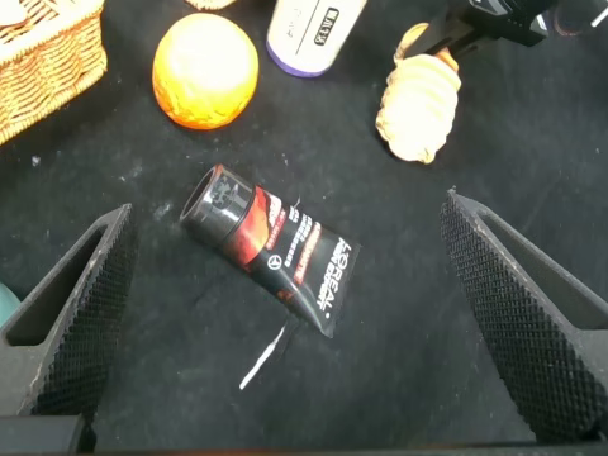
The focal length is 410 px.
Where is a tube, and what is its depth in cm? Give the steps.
Location: (290, 252)
Endpoints: (252, 278), (299, 212)
Size in the image = √((299 - 252)² + (278 - 212)²) = 81 px
Actual size ≈ 5.4 cm
Depth = focal length · actual size / size in the image = 410 · 5.4 / 81 = 27.3 cm
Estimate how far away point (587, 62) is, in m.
0.499
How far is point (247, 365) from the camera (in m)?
0.260
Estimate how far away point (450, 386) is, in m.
0.295
